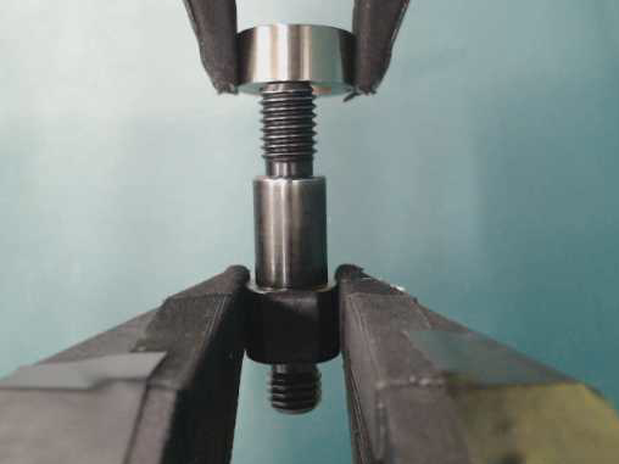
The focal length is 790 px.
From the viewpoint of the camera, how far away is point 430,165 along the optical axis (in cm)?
28.1

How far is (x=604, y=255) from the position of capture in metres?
0.256

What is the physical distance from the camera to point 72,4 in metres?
0.341

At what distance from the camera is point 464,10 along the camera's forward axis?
0.320 metres

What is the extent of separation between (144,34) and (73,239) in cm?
9.9

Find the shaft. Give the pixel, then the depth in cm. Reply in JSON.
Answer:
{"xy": [290, 223], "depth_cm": 15.3}

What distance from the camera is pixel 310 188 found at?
154mm

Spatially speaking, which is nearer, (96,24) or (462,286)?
(462,286)

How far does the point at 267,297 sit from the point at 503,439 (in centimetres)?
8.9

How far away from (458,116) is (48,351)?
0.541 feet

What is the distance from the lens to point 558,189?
0.271m

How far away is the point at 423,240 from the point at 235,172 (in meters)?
0.072

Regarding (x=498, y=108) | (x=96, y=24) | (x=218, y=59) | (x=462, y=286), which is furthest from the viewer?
(x=96, y=24)

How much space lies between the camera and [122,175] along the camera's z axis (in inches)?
11.38

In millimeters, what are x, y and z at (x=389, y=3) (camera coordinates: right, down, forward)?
(14, -40, 141)

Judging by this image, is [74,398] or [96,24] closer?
[74,398]

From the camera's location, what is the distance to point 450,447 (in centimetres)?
6.7

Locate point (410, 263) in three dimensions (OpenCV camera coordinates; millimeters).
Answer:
(33, 10, 260)
